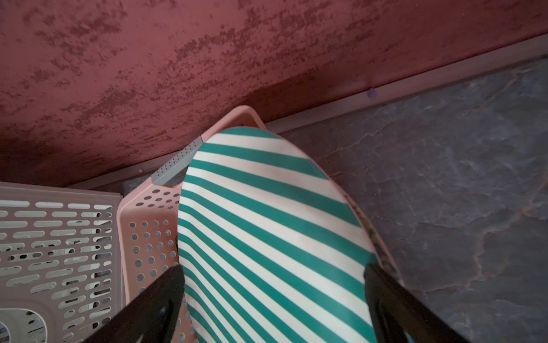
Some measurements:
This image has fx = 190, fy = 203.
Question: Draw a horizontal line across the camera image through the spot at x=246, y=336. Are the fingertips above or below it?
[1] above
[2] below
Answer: 1

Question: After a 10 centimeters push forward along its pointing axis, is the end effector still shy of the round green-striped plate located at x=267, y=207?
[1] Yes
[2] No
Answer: 2

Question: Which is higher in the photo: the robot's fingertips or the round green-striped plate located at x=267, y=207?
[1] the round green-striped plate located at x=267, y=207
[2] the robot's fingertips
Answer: 1

